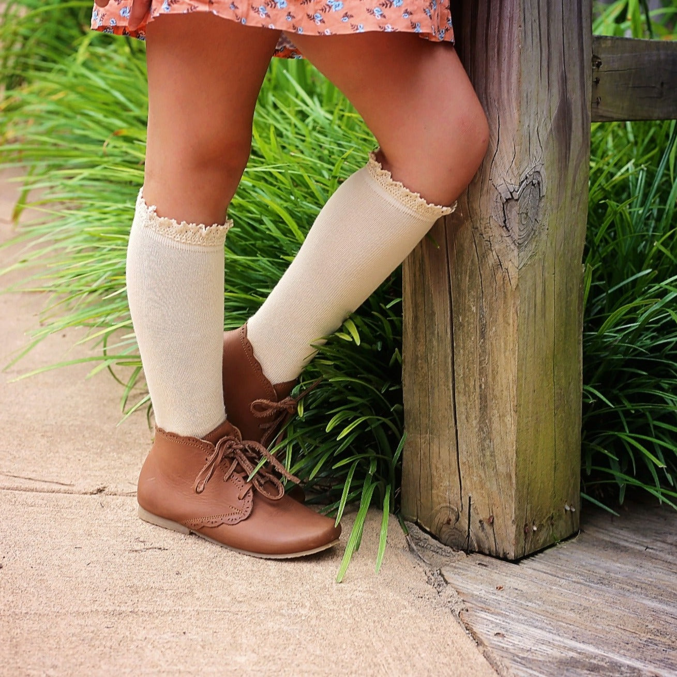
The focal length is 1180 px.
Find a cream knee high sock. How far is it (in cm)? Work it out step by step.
Position in the image: (179, 316)
Endpoints: (140, 192), (192, 434)
Size in pixels = √((192 − 140)² + (434 − 192)²) = 248 px
Physical size ≈ 23.6 cm
Depth = focal length × physical size ÷ size in pixels = 1180 × 23.6 ÷ 248 = 112.3 cm
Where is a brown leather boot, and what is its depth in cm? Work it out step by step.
Position in the image: (228, 496)
Endpoints: (147, 460), (335, 543)
Size in pixels = √((335 − 147)² + (543 − 460)²) = 206 px
Physical size ≈ 20.9 cm
Depth = focal length × physical size ÷ size in pixels = 1180 × 20.9 ÷ 206 = 119.7 cm
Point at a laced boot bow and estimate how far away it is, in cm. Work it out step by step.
Position in the image: (245, 468)
Endpoints: (208, 458), (300, 480)
Size in pixels = √((300 − 208)² + (480 − 458)²) = 95 px
Physical size ≈ 9.7 cm
Depth = focal length × physical size ÷ size in pixels = 1180 × 9.7 ÷ 95 = 120.5 cm
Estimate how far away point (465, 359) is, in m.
1.174
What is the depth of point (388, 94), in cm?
104.8
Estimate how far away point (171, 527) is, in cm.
121.4
